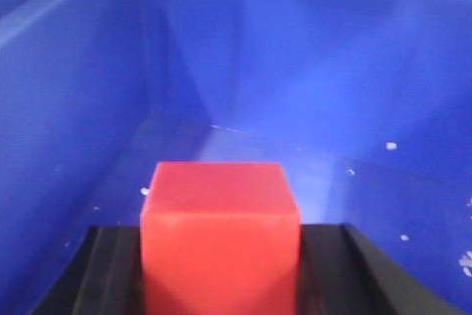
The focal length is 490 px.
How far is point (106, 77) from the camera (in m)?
0.39
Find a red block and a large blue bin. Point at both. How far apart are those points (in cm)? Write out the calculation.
Red block: pixel (222, 222), depth ≈ 9.9 cm
Large blue bin: pixel (388, 86), depth ≈ 39.6 cm
Gap in the image plane ≈ 14.6 cm
Depth gap = 39.6 − 9.9 = 29.7 cm
Distance = √(gap in the image plane² + depth gap²) = √(14.6² + 29.7²) = 33.1 cm
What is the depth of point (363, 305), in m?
0.09
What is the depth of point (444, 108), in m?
0.39
